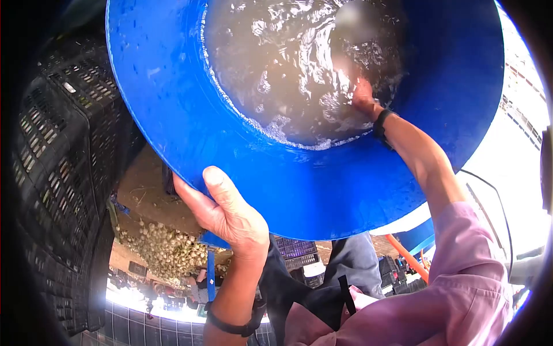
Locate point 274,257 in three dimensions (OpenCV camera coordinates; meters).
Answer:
(-0.036, 0.343, 0.630)

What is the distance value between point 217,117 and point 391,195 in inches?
16.27

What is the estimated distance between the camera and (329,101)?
400 millimetres

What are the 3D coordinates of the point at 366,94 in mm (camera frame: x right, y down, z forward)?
(215, -195, 395)

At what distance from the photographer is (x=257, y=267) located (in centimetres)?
19.4

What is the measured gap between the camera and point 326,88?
1.245 feet

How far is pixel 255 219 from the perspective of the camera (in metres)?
0.18

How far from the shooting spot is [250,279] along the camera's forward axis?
0.633 ft

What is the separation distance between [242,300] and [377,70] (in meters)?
0.58

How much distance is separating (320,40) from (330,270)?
58.9 cm

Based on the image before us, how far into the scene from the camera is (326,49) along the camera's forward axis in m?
0.33

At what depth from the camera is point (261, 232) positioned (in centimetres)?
18.4

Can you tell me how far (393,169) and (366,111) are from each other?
16.9 cm

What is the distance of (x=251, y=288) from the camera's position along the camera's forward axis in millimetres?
200

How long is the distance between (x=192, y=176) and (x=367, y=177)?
39.6cm

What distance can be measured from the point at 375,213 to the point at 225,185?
33.3 centimetres

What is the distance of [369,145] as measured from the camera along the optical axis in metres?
0.48

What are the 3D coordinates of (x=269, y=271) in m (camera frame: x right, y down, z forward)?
(-0.051, 0.356, 0.545)
